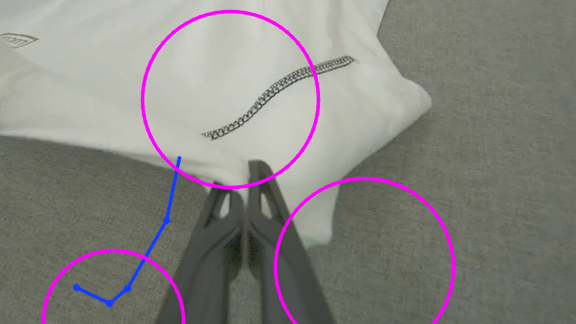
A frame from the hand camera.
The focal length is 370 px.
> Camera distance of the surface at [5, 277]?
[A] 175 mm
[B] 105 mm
[A]
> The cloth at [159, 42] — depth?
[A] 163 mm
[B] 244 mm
[B]
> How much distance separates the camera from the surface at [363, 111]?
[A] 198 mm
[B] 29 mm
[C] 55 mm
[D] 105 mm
[A]
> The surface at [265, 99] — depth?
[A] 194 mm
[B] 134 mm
[A]
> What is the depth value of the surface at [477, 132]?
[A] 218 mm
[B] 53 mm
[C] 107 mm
[A]
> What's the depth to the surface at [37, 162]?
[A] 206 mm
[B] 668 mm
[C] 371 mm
[A]
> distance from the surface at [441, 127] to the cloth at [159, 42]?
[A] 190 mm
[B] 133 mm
[A]
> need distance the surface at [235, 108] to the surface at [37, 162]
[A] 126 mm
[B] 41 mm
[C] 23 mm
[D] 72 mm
[A]
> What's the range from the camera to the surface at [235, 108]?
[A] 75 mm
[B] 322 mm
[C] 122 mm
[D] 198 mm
[D]
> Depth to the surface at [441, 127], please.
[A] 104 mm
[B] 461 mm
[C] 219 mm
[C]
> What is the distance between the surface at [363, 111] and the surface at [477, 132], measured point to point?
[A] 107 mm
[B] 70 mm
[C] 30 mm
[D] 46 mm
[B]
